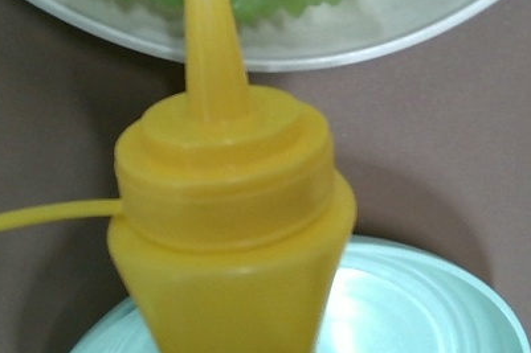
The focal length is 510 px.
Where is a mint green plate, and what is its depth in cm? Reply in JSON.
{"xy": [407, 311], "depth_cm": 20.2}
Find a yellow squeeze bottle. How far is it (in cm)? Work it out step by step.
Location: (233, 226)
Endpoints: (117, 177), (347, 239)
Span in the image = sqrt((347 - 117)^2 + (239 - 177)^2) = 238 px
Real span: about 4.6 cm
Distance = focal length * real span / span in the image = 510 * 4.6 / 238 = 9.9 cm
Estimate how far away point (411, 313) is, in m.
0.204
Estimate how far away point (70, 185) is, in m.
0.166
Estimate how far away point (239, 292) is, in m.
0.089
